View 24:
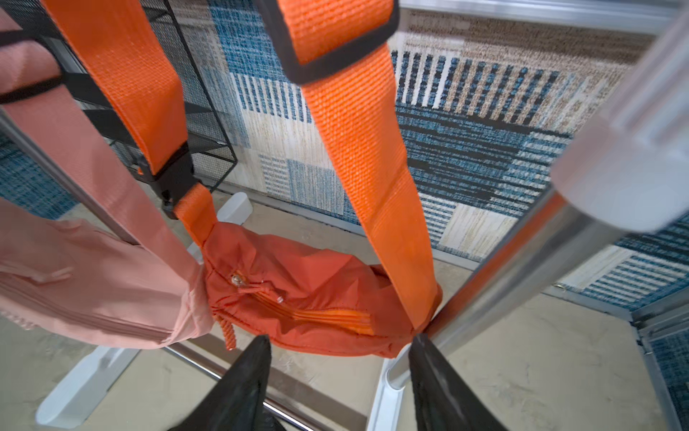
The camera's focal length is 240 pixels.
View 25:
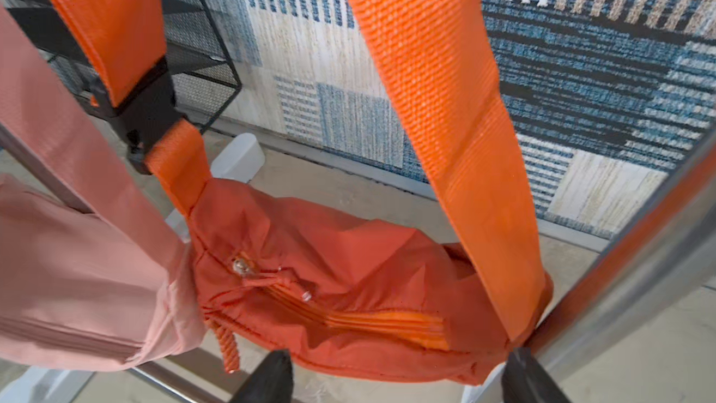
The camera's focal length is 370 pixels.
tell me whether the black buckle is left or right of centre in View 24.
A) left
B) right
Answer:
A) left
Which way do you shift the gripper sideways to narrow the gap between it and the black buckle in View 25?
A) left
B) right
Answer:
A) left
